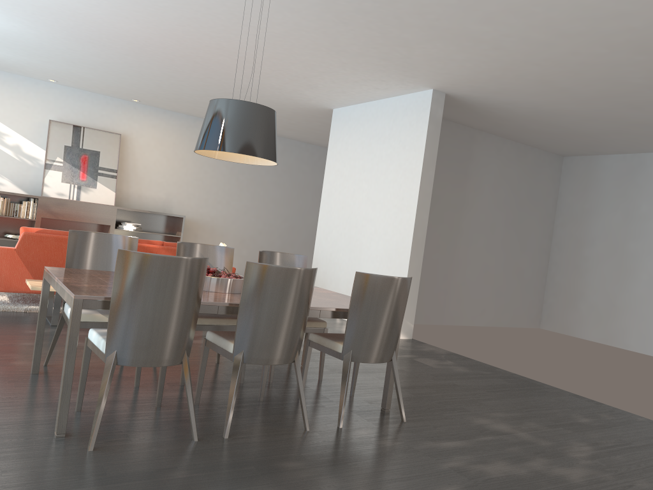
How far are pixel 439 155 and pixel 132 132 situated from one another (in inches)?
228

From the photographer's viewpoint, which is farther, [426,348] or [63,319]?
[426,348]

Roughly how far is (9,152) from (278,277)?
8389 mm

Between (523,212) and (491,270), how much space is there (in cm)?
122

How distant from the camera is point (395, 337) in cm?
375

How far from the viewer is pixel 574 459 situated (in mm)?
3493

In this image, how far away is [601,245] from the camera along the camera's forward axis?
9.48m

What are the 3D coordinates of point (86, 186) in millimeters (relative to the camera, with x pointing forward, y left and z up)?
(9994, 4243, 944)

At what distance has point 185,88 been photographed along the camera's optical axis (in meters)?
8.88

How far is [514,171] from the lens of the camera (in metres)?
9.57

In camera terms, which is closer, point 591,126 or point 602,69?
point 602,69

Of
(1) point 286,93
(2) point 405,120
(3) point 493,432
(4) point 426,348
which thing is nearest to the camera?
(3) point 493,432

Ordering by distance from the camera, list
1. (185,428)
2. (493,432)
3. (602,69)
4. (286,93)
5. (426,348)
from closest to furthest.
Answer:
1. (185,428)
2. (493,432)
3. (602,69)
4. (426,348)
5. (286,93)

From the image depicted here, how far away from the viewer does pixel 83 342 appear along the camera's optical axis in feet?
15.5

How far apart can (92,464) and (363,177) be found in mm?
6041

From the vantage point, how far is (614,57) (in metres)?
5.21

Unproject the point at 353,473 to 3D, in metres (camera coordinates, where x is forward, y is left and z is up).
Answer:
(2.84, -0.14, -1.17)

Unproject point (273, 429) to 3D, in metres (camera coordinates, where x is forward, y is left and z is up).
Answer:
(3.31, 0.31, -1.11)

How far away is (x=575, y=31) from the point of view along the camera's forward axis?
476 cm

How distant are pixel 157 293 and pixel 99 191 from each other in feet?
26.5

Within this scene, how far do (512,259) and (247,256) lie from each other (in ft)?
18.0

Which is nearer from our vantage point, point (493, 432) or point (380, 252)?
point (493, 432)

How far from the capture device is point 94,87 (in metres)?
9.71
